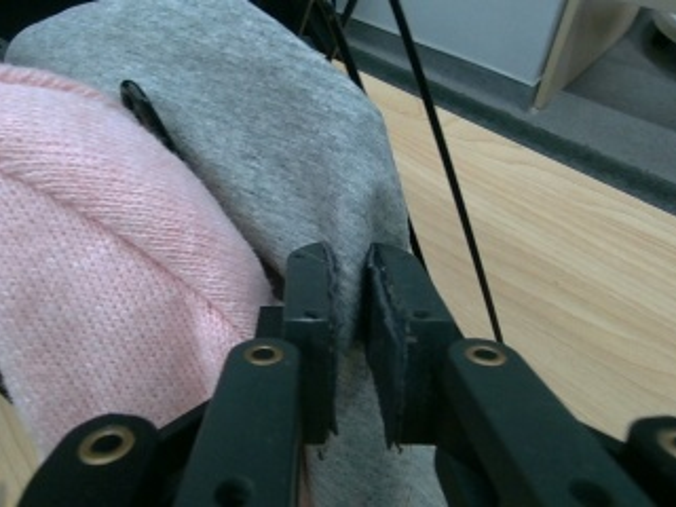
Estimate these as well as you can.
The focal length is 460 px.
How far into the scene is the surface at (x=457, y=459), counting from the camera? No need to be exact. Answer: 67mm.
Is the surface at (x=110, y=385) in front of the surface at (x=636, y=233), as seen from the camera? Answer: Yep.
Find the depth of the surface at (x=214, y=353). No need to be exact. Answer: 79mm.
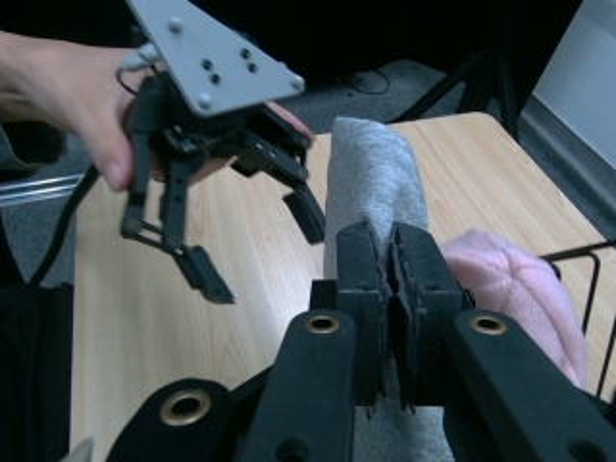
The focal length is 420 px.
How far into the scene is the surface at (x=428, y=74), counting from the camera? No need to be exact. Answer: 1776mm.
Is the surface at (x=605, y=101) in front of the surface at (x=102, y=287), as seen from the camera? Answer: Nope.
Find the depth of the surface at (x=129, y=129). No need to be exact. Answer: 242mm.
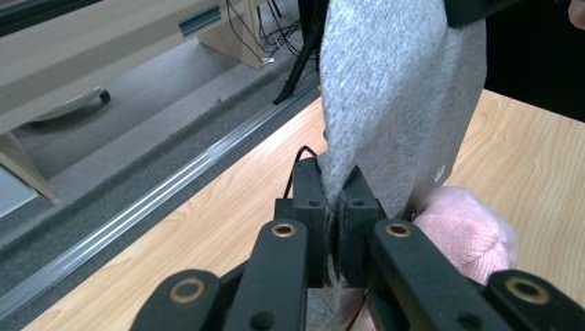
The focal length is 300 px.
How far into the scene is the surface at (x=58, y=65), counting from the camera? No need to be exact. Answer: 1000mm.
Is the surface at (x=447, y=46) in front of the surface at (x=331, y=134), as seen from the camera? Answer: Nope.
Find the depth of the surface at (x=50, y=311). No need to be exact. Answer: 333mm.
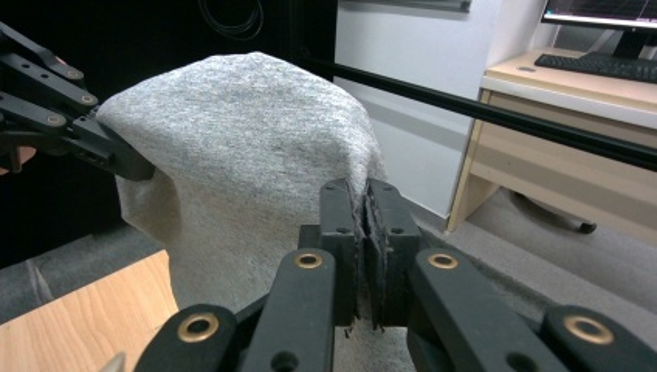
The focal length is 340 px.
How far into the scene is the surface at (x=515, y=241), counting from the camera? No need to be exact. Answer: 1487mm.
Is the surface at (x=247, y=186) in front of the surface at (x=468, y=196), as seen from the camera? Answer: Yep.
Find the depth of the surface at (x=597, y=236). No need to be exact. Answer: 1514mm.
